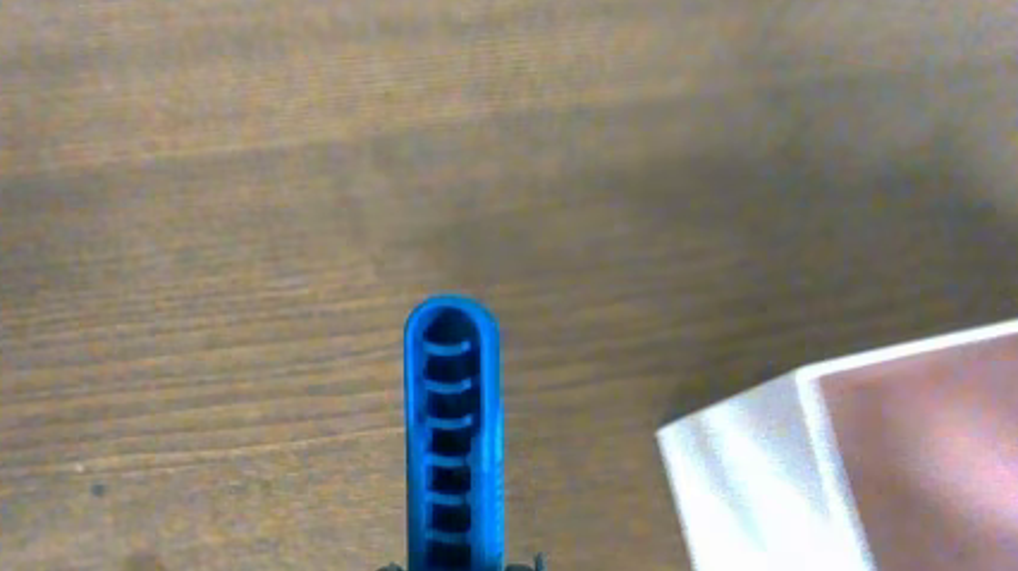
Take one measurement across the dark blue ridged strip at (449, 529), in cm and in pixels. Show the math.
True span ≈ 1.0 cm
Opposite edges: (408, 530), (502, 528)
Apparent span = √((502 − 408)² + (530 − 528)²) = 94 px
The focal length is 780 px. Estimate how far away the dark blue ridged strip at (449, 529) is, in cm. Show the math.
Depth = focal length × true span ÷ apparent span = 780 × 1.0 ÷ 94 = 8.3 cm
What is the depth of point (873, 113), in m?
0.283
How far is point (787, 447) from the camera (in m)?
0.166
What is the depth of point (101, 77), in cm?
27.2
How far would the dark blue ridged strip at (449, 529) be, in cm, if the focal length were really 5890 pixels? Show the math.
Depth = focal length × true span ÷ apparent span = 5890 × 1.0 ÷ 94 = 62.7 cm
